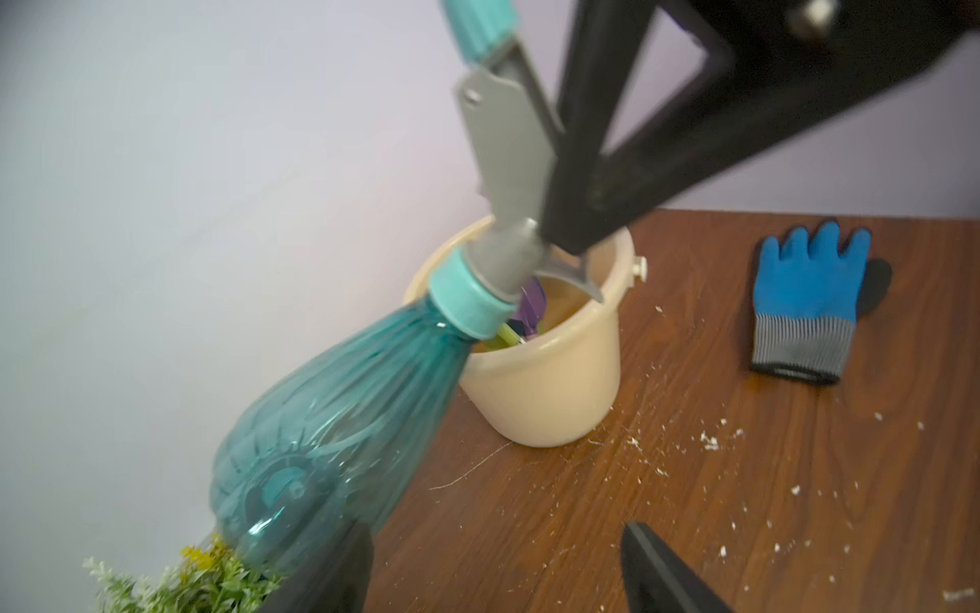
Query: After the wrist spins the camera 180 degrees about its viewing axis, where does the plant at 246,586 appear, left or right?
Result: right
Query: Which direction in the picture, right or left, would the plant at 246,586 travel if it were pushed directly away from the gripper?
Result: left
